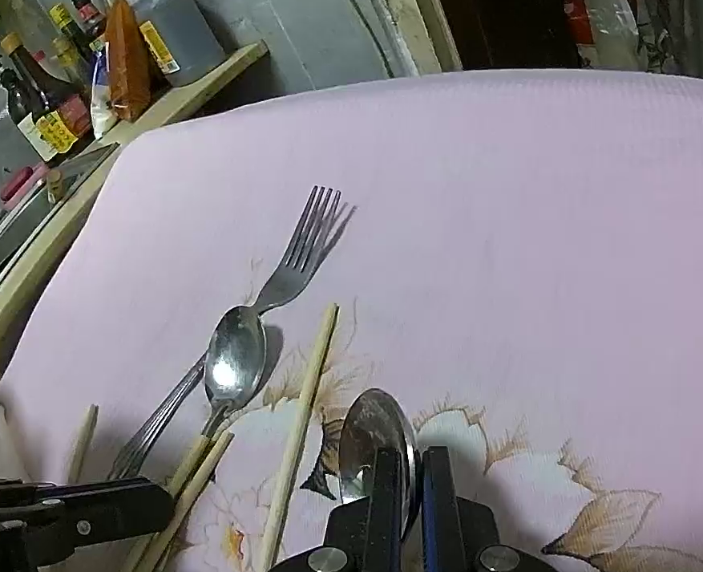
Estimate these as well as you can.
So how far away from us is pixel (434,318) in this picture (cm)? 18.4 centimetres.
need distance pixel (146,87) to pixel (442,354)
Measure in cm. 69.2 centimetres.
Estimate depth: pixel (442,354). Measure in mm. 172 millimetres.
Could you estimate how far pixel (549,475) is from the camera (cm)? 12.5 centimetres.
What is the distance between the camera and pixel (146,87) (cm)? 66.9 centimetres.
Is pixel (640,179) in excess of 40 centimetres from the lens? No.
